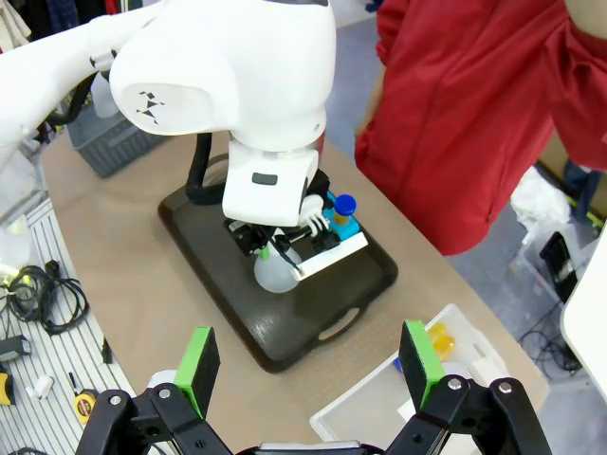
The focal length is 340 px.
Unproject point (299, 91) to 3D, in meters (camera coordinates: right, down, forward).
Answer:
(-0.004, -0.100, 0.227)

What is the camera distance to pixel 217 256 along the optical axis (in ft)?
1.993

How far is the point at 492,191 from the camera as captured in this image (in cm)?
55.5

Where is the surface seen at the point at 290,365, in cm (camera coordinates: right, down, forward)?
(-2.1, 20.5, 51.0)

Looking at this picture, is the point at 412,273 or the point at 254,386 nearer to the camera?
the point at 254,386

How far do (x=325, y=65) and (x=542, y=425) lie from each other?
6.207 feet

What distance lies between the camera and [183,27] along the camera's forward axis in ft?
0.601

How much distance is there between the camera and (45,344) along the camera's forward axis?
25.43 inches

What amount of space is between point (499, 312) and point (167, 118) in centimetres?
171.7

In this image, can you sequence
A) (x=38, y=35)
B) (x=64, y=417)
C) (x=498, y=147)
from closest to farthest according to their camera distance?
1. (x=498, y=147)
2. (x=64, y=417)
3. (x=38, y=35)

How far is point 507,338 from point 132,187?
0.820 metres

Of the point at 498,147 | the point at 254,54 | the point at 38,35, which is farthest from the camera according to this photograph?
the point at 38,35

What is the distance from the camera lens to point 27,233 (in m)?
0.748

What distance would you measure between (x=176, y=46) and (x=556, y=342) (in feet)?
6.507

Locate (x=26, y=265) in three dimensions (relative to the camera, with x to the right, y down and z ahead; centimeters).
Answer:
(-74.1, 8.5, 70.1)

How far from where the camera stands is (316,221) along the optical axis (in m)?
0.329

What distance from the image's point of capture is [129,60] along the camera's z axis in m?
0.190

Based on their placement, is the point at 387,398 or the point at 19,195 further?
the point at 19,195

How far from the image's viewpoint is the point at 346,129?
1.924 metres

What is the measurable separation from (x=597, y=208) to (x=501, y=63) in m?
2.020

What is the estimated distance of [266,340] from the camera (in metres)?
0.549

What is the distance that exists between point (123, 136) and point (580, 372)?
2206 mm

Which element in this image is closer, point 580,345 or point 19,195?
point 580,345
